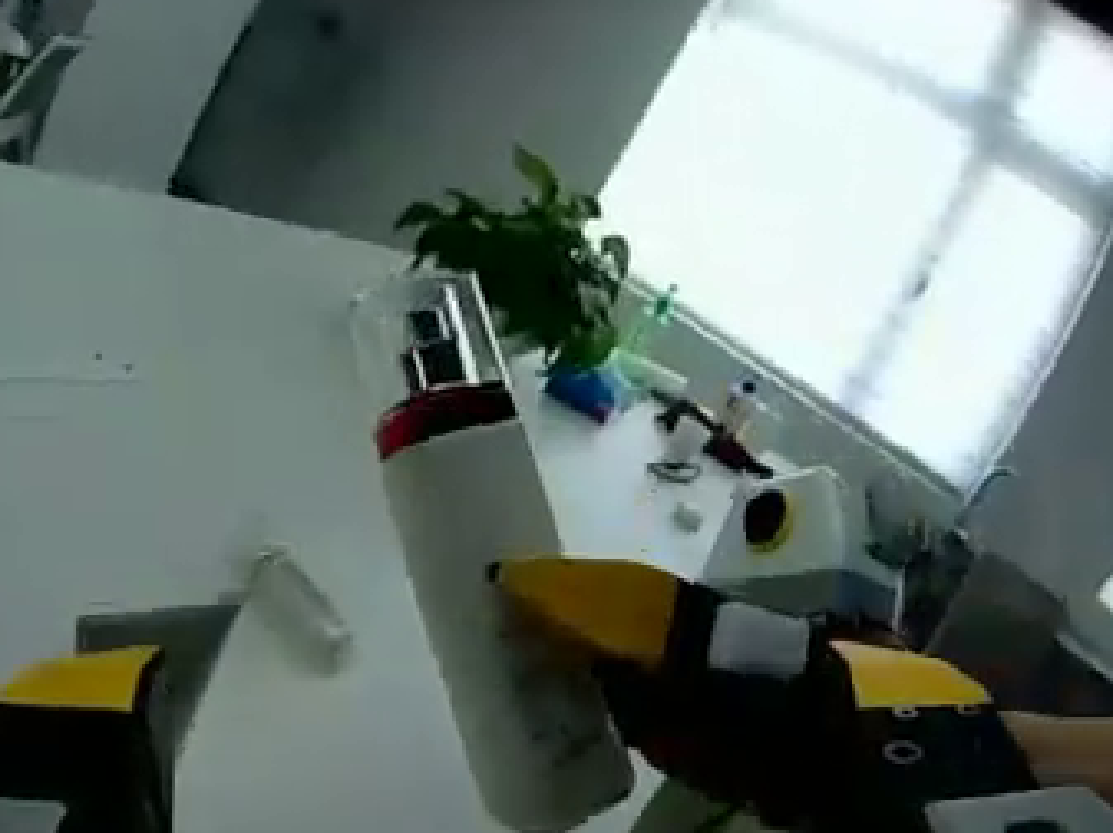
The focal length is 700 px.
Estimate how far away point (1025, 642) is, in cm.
132.5
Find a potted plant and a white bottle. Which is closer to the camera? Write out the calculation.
Potted plant: at (553, 282), depth: about 104.4 cm
White bottle: at (457, 457), depth: about 17.9 cm
Comparison: 17.9 < 104.4
Answer: white bottle
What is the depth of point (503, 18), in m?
2.89
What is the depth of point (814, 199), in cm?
228.6
